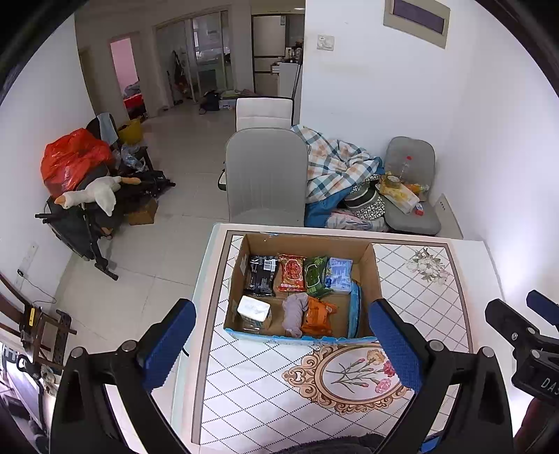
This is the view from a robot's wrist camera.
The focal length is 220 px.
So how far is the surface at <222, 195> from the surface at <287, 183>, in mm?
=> 1032
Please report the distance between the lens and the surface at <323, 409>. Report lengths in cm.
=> 37.9
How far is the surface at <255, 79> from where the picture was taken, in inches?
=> 121.6
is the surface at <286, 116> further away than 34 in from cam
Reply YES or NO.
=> YES
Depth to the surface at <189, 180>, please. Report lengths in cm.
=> 201.6
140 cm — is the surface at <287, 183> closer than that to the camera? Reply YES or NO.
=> YES
